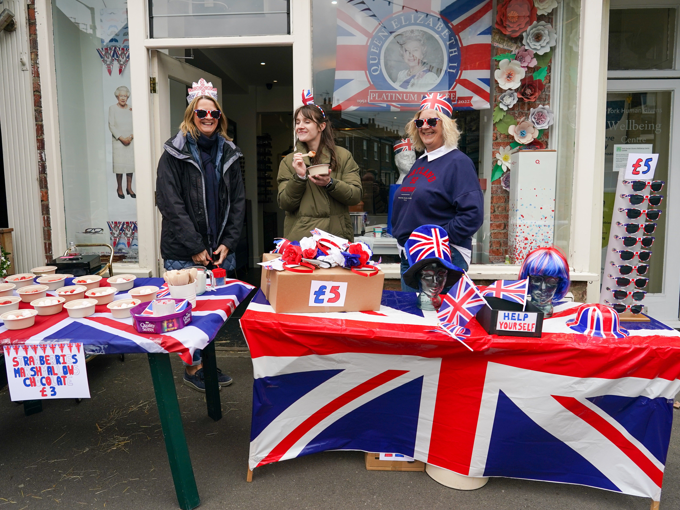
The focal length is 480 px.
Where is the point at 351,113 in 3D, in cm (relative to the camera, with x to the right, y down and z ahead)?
(10, -120, 410)

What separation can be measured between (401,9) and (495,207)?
5.97 ft

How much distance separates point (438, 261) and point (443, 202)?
2.01ft

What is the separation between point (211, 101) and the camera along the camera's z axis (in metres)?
3.04

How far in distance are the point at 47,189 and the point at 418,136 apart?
10.2 feet

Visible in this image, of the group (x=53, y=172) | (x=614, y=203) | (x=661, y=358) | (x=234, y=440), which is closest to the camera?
(x=661, y=358)

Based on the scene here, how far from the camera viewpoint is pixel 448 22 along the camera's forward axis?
4024 mm

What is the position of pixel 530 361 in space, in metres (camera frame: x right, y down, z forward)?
(0.76, 0.43, 1.95)

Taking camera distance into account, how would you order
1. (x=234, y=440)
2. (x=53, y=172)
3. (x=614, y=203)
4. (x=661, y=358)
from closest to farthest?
1. (x=661, y=358)
2. (x=234, y=440)
3. (x=614, y=203)
4. (x=53, y=172)

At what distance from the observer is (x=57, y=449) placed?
2485 mm

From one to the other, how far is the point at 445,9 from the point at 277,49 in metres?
2.22

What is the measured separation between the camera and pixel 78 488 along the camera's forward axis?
2168 millimetres

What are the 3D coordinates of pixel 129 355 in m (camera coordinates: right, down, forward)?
(-1.75, 0.83, 3.98)

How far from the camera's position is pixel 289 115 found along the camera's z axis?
8229 millimetres

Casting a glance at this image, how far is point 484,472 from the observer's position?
208cm

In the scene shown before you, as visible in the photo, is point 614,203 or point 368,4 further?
point 368,4

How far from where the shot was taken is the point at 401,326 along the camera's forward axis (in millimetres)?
2035

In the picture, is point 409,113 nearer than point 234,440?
No

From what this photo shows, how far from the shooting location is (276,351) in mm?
2033

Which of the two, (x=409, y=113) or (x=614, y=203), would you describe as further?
(x=409, y=113)

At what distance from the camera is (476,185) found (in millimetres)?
2568

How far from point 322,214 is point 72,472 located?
74.8 inches

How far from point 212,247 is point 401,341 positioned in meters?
1.71
